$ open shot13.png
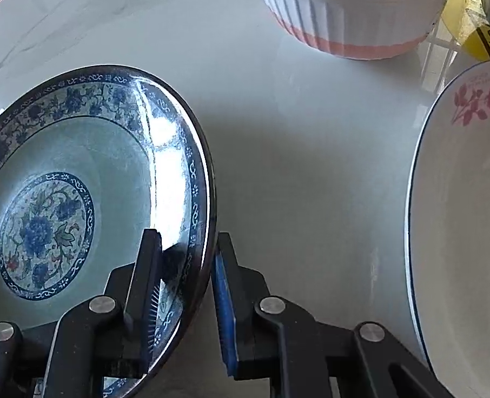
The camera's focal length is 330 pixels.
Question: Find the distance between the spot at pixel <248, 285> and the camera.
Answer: 3.6 in.

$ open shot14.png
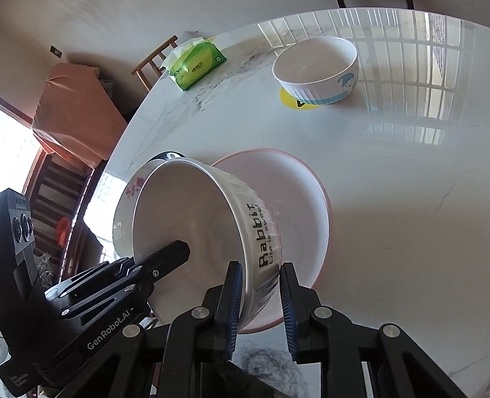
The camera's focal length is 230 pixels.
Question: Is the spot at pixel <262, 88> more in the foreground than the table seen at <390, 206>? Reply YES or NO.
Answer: NO.

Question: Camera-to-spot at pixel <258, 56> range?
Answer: 16.0 in.

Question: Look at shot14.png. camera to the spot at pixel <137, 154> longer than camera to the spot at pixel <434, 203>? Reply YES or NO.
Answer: YES.

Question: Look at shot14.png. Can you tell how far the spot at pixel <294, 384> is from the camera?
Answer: 6.4 in.

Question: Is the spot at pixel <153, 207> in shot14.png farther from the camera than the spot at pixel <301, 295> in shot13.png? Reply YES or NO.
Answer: YES.

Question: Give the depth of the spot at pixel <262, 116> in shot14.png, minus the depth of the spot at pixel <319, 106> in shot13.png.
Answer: 6.4 in.

